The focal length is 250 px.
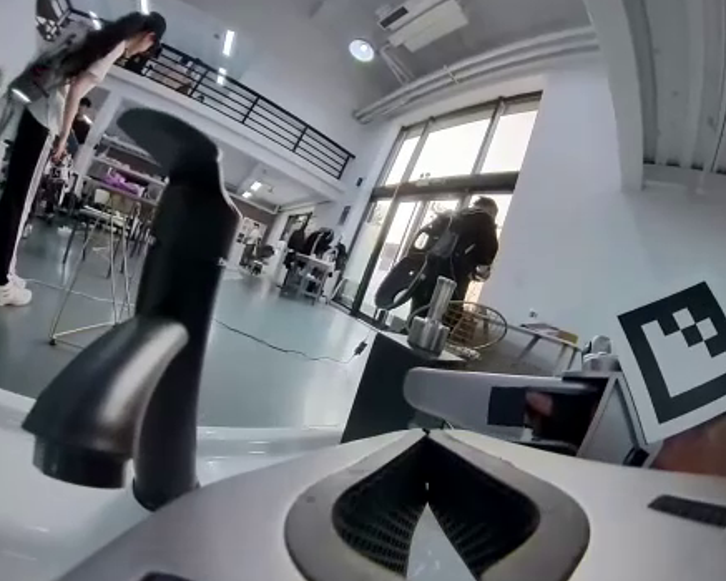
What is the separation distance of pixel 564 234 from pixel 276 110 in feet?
19.740

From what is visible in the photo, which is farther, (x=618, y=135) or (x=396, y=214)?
(x=396, y=214)

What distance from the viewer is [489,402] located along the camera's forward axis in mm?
113

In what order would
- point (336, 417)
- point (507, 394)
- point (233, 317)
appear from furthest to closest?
point (233, 317), point (336, 417), point (507, 394)

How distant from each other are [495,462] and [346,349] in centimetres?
239.5

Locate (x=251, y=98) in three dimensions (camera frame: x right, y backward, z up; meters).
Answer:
(-2.538, -4.671, 4.025)

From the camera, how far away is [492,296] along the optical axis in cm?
233.9

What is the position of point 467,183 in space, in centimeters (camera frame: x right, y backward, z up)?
(146.1, -331.6, 160.3)

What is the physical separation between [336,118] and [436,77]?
8.911ft

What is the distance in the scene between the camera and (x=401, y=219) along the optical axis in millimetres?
4393

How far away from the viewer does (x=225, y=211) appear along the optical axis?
11.5 centimetres

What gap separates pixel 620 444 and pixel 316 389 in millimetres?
1479

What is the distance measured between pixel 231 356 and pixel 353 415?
1475mm

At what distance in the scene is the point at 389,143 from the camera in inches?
206.77

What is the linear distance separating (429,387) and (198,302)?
0.431 feet

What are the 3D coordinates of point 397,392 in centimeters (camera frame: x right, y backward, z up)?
(2.4, -17.7, -7.6)

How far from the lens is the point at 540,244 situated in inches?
80.33

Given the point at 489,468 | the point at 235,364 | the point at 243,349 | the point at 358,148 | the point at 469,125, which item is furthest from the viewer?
the point at 358,148

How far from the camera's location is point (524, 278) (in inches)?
82.98

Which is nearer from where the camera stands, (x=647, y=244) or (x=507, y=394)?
(x=507, y=394)

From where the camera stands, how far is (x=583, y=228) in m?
1.717

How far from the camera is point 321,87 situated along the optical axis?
17.022 feet

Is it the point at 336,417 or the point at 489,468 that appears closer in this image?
the point at 489,468
